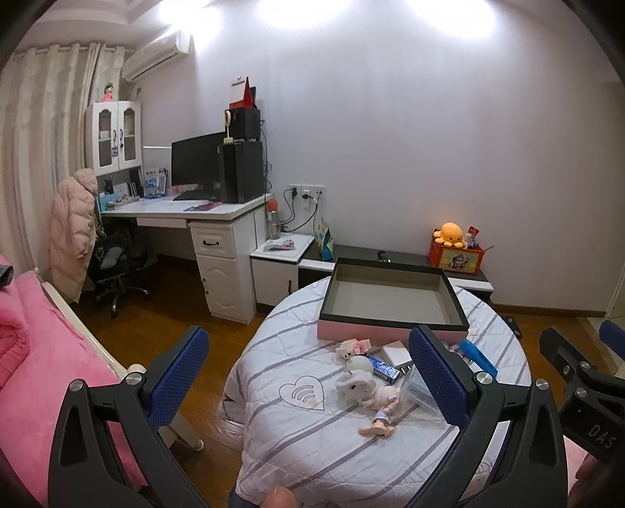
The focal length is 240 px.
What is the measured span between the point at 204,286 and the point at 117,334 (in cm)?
79.8

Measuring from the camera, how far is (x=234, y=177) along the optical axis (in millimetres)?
1308

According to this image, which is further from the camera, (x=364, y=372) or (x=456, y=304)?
(x=456, y=304)

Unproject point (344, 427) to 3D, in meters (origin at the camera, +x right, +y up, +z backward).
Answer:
(0.050, -0.227, -0.260)

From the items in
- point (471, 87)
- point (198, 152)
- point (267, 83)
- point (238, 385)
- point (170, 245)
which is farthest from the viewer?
point (170, 245)

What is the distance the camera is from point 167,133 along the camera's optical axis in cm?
167.3

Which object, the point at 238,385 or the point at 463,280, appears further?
the point at 463,280

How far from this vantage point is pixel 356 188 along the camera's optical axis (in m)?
1.474

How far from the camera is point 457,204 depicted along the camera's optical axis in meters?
1.313

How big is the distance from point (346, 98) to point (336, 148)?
34.3 centimetres

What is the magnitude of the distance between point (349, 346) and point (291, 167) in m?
1.387

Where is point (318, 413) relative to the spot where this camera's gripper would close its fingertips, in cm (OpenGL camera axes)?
(1.7, -18.2, -15.2)

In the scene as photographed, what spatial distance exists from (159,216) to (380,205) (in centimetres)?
141.7

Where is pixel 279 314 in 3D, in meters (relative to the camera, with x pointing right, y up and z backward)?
(-0.057, -0.120, -0.490)

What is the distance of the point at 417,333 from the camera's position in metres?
0.099

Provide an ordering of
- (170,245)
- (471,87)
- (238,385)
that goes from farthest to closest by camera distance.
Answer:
1. (170,245)
2. (471,87)
3. (238,385)

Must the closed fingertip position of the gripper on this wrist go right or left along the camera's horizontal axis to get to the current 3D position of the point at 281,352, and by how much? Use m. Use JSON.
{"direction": "left", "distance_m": 0.043}

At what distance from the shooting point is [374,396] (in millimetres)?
284

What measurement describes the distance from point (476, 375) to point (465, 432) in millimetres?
28

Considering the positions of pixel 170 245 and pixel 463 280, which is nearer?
pixel 463 280

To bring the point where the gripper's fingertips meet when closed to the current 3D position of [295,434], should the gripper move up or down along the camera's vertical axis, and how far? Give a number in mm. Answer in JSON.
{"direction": "down", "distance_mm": 197}

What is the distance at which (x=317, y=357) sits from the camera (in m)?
0.381

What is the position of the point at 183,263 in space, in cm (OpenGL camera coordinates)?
(-123.8, -6.8, -218.8)

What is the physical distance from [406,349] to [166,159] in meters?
2.289

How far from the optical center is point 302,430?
25.8 cm

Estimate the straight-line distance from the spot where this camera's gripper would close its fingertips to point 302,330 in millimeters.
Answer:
329

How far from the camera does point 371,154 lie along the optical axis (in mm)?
1361
